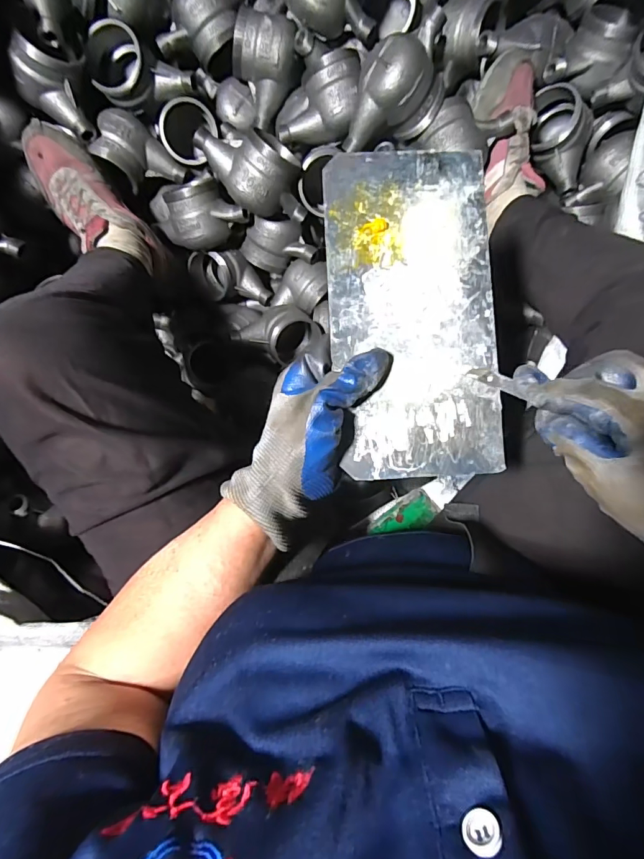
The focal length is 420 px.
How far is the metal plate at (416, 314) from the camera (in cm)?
30.5
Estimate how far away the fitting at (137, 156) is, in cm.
59.1
